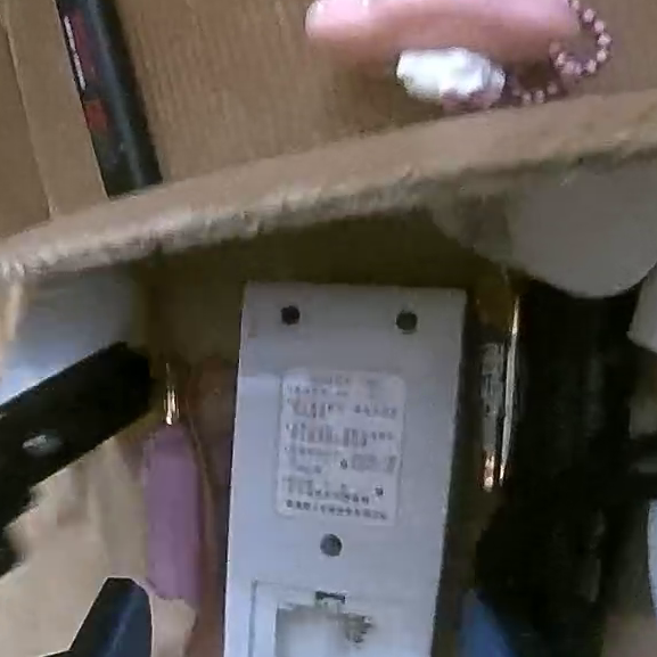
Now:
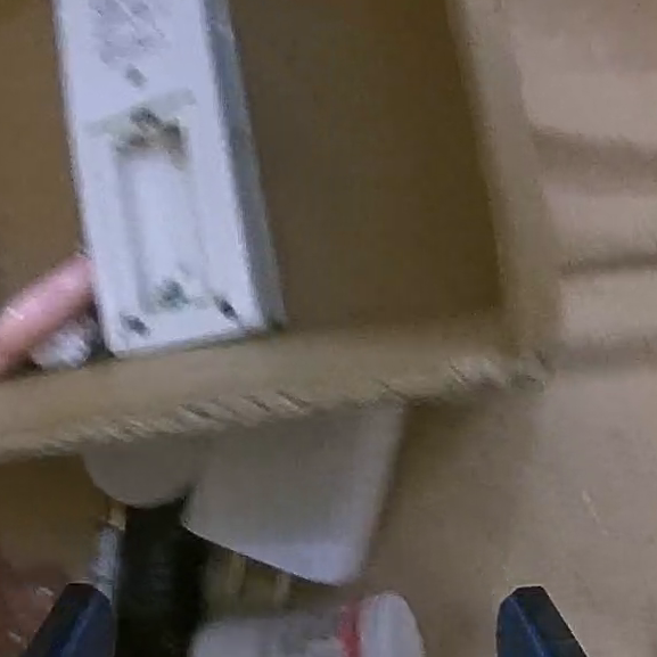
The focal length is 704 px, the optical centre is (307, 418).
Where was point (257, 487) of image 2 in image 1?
out of view
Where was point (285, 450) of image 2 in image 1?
out of view
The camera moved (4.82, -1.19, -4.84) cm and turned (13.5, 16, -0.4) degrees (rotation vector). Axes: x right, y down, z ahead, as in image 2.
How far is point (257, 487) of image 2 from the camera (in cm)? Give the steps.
Same point in image 1: out of view, so can't triangulate
Depth by eye ≈ 15.2 cm
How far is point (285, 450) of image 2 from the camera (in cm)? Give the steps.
Same point in image 1: out of view, so can't triangulate
Depth by eye ≈ 15.0 cm
